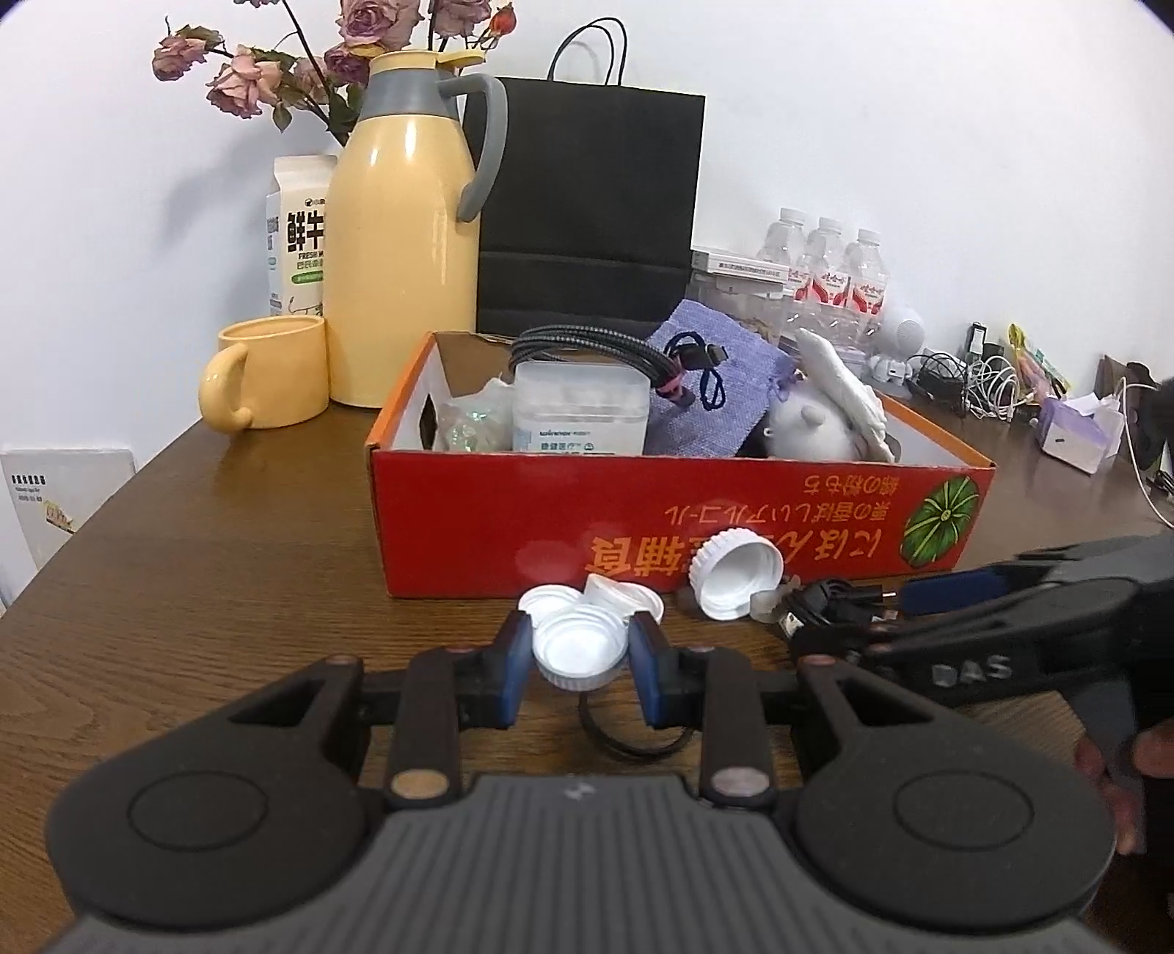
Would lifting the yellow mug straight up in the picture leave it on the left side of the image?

yes

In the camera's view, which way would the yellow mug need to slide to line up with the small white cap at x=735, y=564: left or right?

right

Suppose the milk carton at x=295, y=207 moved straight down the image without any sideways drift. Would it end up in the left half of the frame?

yes

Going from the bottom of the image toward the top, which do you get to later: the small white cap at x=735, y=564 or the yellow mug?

the yellow mug

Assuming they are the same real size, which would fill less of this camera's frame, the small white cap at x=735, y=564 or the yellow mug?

the yellow mug

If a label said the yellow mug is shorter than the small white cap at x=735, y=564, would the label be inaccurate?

yes

